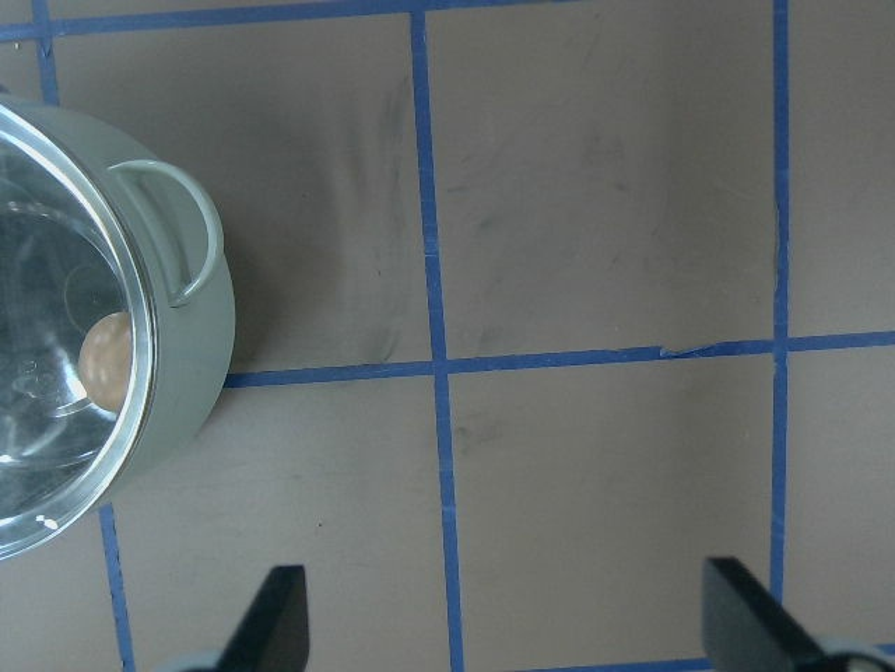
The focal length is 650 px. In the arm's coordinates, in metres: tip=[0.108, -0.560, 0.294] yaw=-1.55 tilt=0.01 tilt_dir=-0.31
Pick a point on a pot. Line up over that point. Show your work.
Pot: at (76, 381)
Spot straight below the gripper: (468, 385)
Offset right in the picture: about -0.244 m
Offset up in the picture: about 0.013 m
Picture right, in the arm's axes = (cos(yaw), sin(yaw)) = (cos(-1.55), sin(-1.55)) = (0.021, -1.000)
Picture up, in the arm's axes = (-sin(yaw), cos(yaw)) = (1.000, 0.021)
Move = offset right * picture right + offset up * picture up = -0.244 * (0.021, -1.000) + 0.013 * (1.000, 0.021) = (0.008, 0.244) m
Target = tip + move = (0.108, -0.560) + (0.008, 0.244) = (0.116, -0.316) m
Length of the move = sqrt(0.008^2 + 0.244^2) = 0.244 m
Lined up before the move (within 0.02 m)? 0.244 >= 0.02, so no
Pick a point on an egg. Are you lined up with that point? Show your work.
Egg: at (106, 350)
Spot straight below the gripper: (468, 385)
Offset right in the picture: about -0.208 m
Offset up in the picture: about 0.035 m
Picture right, in the arm's axes = (cos(yaw), sin(yaw)) = (cos(-1.55), sin(-1.55)) = (0.021, -1.000)
Picture up, in the arm's axes = (-sin(yaw), cos(yaw)) = (1.000, 0.021)
Move = offset right * picture right + offset up * picture up = -0.208 * (0.021, -1.000) + 0.035 * (1.000, 0.021) = (0.031, 0.209) m
Target = tip + move = (0.108, -0.560) + (0.031, 0.209) = (0.139, -0.351) m
Length of the move = sqrt(0.031^2 + 0.209^2) = 0.211 m
Lined up (within 0.02 m)? 0.211 >= 0.02, so no
